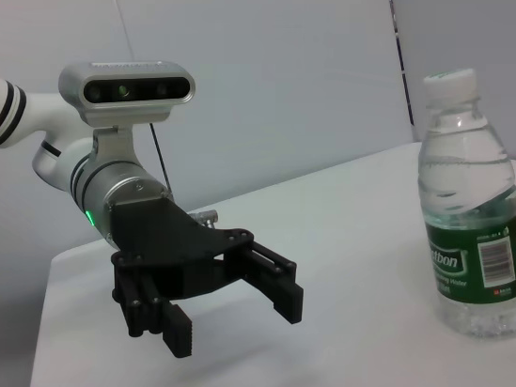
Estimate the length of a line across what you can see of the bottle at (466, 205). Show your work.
Actual size ≈ 17.7 cm
Edge pixels: (466, 69), (466, 334)
Apparent size = 334 - 69 = 265 px
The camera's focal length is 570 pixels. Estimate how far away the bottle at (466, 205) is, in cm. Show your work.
Distance = focal length * actual size / apparent size = 570 * 17.7 / 265 = 38.1 cm
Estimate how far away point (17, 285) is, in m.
0.828
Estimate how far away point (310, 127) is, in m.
0.886
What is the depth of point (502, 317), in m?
0.372
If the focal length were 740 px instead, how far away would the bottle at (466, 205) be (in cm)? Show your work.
Distance = focal length * actual size / apparent size = 740 * 17.7 / 265 = 49.4 cm
